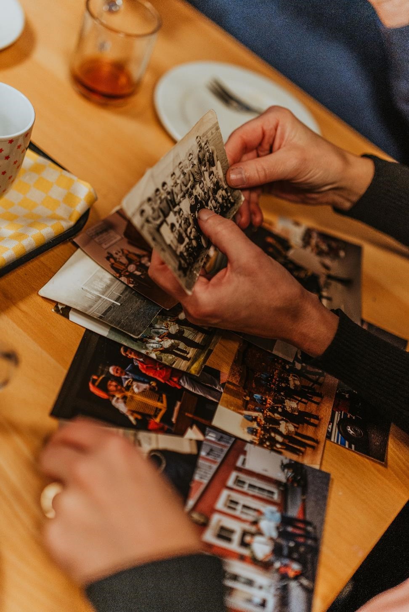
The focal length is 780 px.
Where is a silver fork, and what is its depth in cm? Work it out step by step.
Position in the image: (231, 98)
Endpoints: (208, 83), (260, 114)
Size in pixels = √((260 - 208)² + (114 - 83)²) = 61 px
Physical size ≈ 7.1 cm
Depth = focal length · physical size / size in pixels = 780 · 7.1 / 61 = 90.8 cm
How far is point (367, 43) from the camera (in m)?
1.128
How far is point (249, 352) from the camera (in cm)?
69.1
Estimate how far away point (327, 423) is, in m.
0.665
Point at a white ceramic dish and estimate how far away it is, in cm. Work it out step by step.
Position in the image: (198, 100)
Endpoints: (154, 95), (309, 111)
Size in pixels = √((309 - 154)² + (111 - 95)²) = 156 px
Physical size ≈ 17.7 cm
Depth = focal length · physical size / size in pixels = 780 · 17.7 / 156 = 88.5 cm
